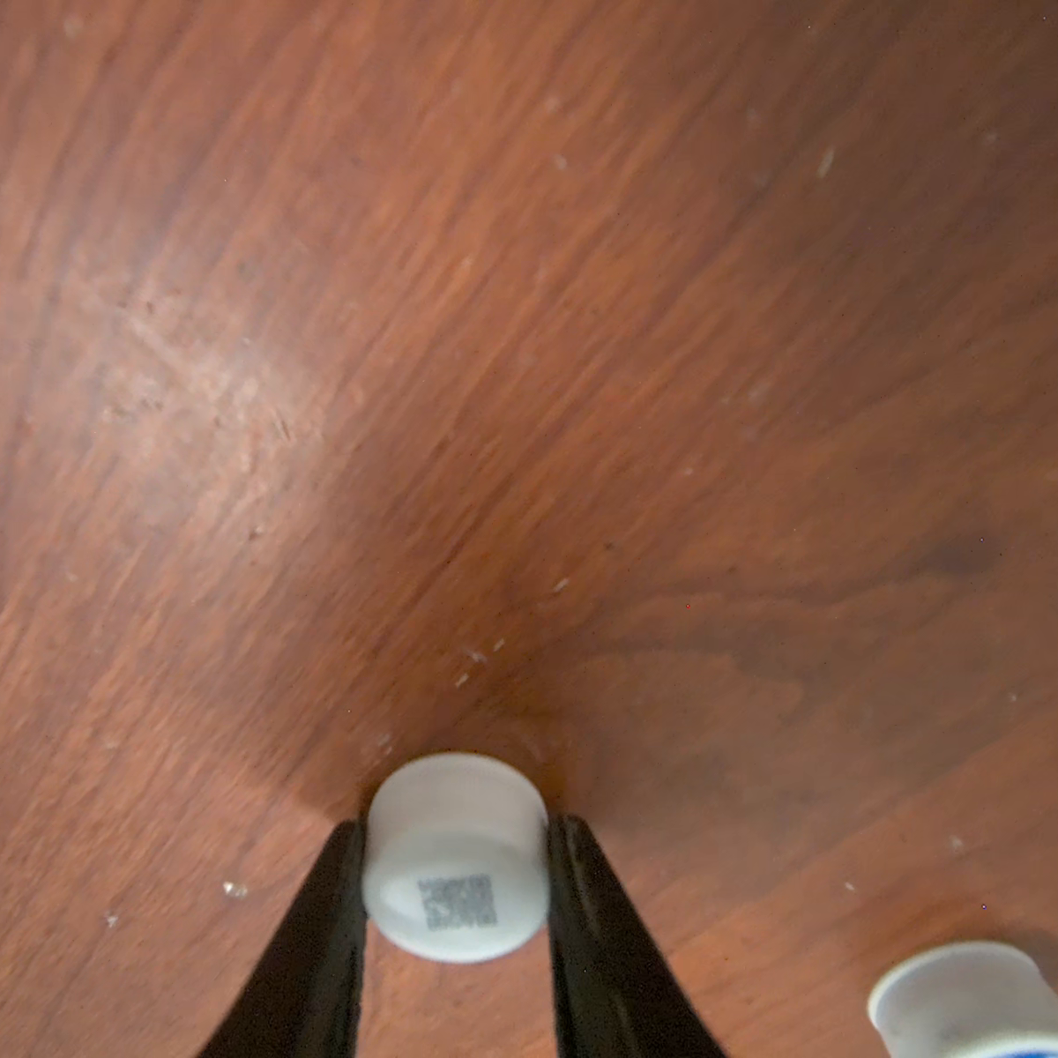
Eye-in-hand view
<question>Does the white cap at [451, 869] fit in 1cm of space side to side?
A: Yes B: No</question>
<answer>B</answer>
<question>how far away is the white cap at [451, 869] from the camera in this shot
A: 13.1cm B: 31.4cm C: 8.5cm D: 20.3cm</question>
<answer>C</answer>
